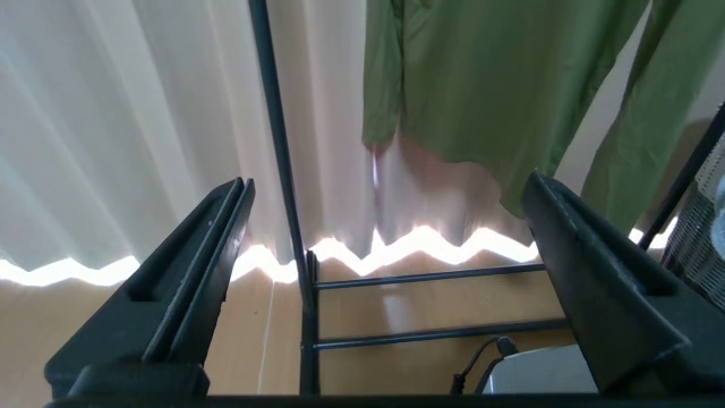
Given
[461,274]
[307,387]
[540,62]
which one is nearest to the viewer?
[540,62]

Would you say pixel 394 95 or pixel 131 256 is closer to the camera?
pixel 394 95

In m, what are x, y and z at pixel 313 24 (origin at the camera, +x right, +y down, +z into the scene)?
(-0.083, -0.327, 0.679)

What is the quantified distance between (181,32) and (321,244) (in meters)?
0.599

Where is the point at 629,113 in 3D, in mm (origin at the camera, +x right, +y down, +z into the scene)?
(295, -96, 400)

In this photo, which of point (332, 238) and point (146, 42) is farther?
point (332, 238)

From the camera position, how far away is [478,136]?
23.64 inches

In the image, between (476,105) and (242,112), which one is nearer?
(476,105)

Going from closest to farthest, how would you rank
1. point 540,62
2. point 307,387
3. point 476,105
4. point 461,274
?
point 540,62
point 476,105
point 307,387
point 461,274

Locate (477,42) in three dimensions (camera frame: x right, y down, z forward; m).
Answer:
(0.168, -0.225, 0.520)

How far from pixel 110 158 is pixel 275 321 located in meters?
0.528

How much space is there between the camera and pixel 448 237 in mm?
1007

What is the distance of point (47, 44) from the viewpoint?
26.12 inches

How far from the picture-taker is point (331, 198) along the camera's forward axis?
0.941 meters

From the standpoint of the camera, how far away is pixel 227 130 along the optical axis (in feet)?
2.596

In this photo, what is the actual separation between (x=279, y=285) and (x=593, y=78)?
82.2 cm

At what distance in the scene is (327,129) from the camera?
81.5 centimetres

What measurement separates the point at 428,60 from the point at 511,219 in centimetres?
54.2

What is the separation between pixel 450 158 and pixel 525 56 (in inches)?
8.16

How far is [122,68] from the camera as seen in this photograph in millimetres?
702

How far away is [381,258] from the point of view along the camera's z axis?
1.020m

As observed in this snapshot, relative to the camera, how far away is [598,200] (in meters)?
0.469

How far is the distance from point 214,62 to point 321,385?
2.236 feet
